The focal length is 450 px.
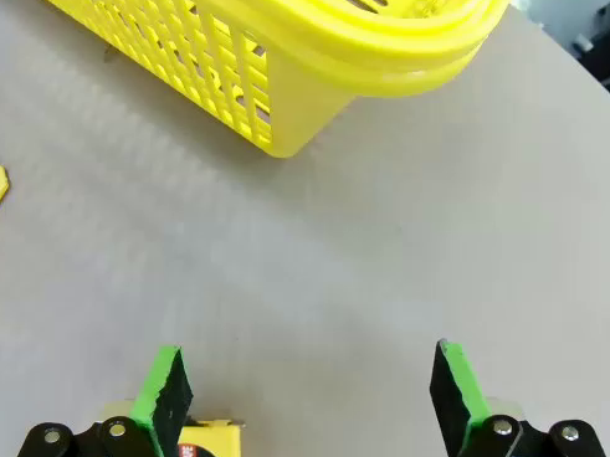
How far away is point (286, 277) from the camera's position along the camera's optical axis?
25.4 centimetres

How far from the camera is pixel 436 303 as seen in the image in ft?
0.868

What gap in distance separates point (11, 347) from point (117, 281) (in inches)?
3.25

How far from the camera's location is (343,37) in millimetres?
71

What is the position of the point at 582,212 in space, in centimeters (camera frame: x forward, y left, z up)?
(29.2, -20.7, 1.0)

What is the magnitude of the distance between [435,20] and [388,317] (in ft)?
0.680

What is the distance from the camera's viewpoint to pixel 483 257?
10.77 inches

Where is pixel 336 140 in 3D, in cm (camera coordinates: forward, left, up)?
(27.2, -1.9, 5.4)

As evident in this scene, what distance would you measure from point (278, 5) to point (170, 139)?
0.199m

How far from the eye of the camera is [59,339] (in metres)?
0.230

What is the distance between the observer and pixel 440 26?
74 millimetres

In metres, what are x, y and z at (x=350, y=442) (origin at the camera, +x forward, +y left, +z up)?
(0.244, -0.027, -0.127)

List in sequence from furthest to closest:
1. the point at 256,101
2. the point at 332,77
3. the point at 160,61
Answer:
the point at 160,61
the point at 256,101
the point at 332,77

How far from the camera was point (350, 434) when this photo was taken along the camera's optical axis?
245 millimetres

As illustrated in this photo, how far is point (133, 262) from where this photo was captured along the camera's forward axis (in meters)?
0.243

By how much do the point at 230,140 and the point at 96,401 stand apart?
0.174 metres

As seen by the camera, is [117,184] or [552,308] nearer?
[117,184]

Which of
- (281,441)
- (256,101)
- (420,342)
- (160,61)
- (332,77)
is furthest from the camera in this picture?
(420,342)

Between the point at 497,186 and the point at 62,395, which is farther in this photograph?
the point at 497,186

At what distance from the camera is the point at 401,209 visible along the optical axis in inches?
10.66

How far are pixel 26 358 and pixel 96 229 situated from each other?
0.091 meters

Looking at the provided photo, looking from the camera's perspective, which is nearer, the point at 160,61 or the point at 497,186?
the point at 160,61

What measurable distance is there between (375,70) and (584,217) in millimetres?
292
